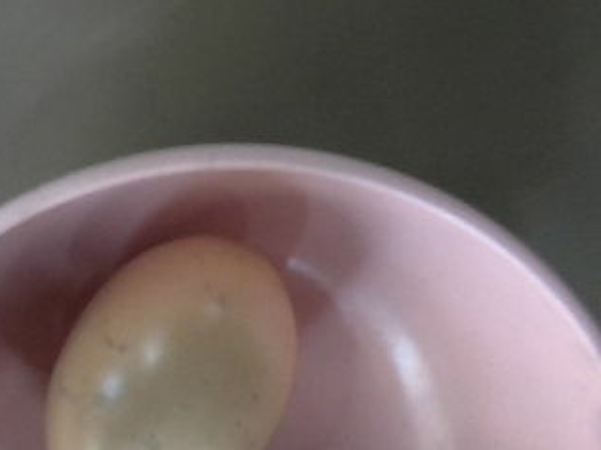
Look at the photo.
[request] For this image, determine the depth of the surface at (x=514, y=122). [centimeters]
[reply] About 18.6 centimeters.
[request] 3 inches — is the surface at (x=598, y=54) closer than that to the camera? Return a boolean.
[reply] false
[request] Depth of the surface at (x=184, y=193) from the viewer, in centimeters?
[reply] Maybe 15.2 centimeters.
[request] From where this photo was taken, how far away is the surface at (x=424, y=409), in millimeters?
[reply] Close to 183 millimeters.
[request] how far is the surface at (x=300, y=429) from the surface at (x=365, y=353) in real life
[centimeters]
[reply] Looks like 2.2 centimeters.
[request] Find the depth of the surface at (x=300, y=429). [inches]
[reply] It's roughly 7.4 inches from the lens.
